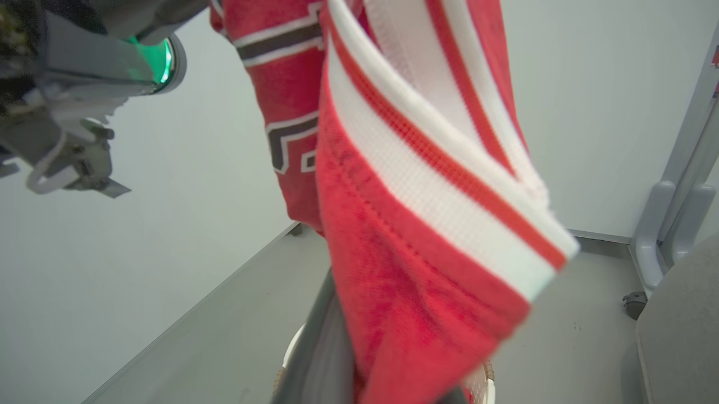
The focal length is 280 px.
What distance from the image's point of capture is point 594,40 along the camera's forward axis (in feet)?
1.658

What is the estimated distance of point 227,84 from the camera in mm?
667

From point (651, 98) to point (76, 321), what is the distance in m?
1.169

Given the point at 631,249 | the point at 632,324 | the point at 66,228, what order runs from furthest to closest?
the point at 631,249 → the point at 632,324 → the point at 66,228

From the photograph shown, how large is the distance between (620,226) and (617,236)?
3.0 cm

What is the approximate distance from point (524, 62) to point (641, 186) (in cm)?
37.4

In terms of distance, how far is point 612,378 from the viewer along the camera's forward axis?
0.464m

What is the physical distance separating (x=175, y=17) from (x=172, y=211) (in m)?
0.632

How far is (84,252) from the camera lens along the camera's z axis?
18.99 inches

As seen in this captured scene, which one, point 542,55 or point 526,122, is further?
point 526,122

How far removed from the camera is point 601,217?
65.1 cm

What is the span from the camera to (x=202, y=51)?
60.5cm

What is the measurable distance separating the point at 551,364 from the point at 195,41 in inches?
38.46

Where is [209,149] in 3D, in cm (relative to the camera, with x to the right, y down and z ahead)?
(-35.5, -12.5, 65.5)

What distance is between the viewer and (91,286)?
0.498 m

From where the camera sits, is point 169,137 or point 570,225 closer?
point 169,137

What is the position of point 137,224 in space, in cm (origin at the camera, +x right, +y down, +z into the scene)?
(-44.7, 4.7, 55.0)

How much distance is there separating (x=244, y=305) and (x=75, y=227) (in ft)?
1.413

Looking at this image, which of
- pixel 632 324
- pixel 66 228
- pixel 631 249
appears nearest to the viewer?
pixel 66 228

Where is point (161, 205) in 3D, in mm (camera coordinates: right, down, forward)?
(-420, 8, 583)

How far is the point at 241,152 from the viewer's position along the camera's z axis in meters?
0.732

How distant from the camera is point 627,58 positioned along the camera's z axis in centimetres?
49.5

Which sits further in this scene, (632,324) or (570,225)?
(570,225)
